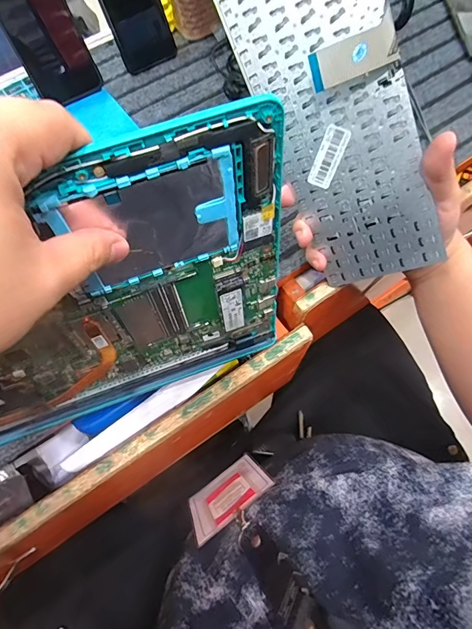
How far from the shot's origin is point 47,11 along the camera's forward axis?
0.449 m

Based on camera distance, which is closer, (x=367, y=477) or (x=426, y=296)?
(x=367, y=477)

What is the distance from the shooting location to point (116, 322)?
10.79 inches

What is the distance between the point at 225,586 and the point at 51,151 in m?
0.345

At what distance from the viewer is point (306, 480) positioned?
13.91 inches

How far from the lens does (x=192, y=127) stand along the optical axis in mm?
182

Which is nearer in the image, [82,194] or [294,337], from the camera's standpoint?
[82,194]

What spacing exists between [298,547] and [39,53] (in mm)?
603

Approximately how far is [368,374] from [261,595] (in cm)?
33.0

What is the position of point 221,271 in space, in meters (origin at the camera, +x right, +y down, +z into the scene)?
(-0.011, -0.031, 0.275)

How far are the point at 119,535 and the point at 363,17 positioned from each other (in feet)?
2.023

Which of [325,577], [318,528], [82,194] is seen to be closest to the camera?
[82,194]

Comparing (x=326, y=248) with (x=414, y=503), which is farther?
(x=326, y=248)

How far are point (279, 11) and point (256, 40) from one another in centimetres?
2.4

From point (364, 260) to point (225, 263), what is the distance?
6.70 inches

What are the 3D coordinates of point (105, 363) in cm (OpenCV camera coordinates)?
(-10.8, 4.1, 31.7)

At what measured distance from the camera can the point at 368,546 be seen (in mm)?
284

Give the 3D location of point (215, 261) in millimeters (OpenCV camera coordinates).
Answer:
(-14, -36, 262)

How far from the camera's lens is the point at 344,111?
308 millimetres

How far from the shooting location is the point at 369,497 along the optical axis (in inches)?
12.66

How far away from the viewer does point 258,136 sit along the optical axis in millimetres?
193

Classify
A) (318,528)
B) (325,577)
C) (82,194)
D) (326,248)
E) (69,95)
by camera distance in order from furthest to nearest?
(69,95) → (326,248) → (318,528) → (325,577) → (82,194)

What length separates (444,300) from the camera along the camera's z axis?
38.0 cm
